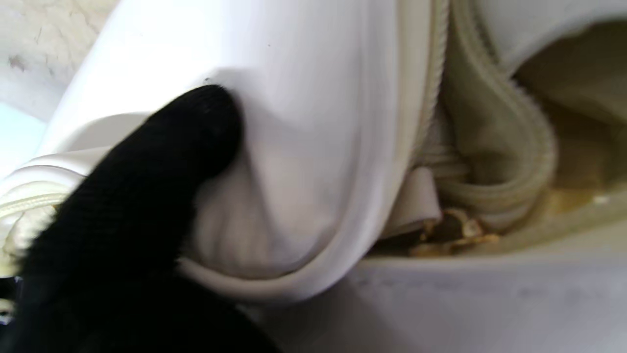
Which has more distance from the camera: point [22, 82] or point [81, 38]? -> Point [22, 82]
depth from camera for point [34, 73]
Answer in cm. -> 34.4 centimeters
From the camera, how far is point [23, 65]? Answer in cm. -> 33.2 centimeters
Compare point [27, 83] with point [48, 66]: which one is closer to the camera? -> Point [48, 66]
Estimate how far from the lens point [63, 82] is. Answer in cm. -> 34.4 centimeters
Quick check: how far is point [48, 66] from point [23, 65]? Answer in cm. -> 6.3 centimeters
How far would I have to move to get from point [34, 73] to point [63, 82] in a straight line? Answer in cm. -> 4.2 centimeters
